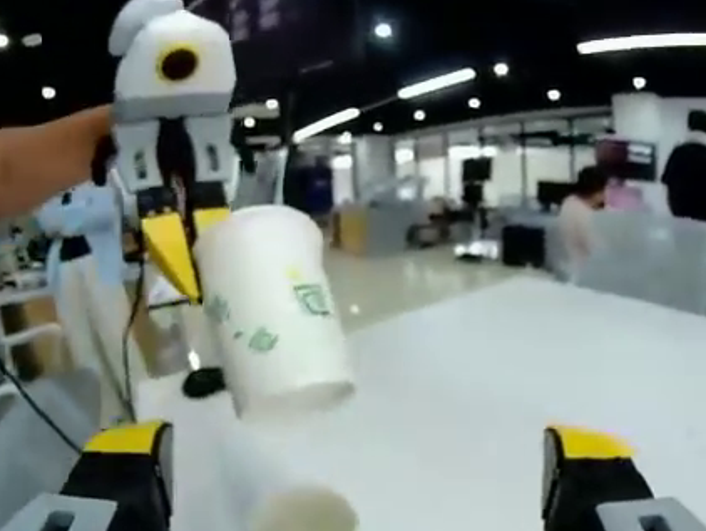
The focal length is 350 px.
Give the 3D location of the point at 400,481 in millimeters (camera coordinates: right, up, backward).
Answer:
(53, -239, -338)

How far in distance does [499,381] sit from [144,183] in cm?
55.7

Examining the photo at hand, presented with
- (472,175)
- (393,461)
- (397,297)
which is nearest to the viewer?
(393,461)

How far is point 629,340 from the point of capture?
583 millimetres

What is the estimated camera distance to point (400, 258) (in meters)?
5.323

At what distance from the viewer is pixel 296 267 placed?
0.488ft

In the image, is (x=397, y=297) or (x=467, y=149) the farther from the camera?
(x=467, y=149)

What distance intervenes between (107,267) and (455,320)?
154.0cm

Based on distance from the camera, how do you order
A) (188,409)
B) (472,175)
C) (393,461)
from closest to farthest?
(393,461) < (188,409) < (472,175)

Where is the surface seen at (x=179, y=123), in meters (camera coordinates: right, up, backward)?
(-0.115, 0.095, -0.202)

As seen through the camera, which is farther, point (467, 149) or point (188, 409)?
point (467, 149)

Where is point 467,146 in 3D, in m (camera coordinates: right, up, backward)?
(1.986, 2.072, -5.701)

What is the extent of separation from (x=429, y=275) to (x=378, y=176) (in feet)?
7.868

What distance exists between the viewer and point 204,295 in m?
0.153

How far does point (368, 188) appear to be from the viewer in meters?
5.989

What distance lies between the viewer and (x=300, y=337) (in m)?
0.134

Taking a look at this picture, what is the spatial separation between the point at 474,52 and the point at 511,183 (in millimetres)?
2467

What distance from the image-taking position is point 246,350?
133mm

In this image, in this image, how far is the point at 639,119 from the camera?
3.367 m

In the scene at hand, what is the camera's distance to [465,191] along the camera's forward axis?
4.814m

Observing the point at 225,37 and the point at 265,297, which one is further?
the point at 225,37

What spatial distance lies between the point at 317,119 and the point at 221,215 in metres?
6.156

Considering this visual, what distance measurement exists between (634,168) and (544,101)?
3325 mm
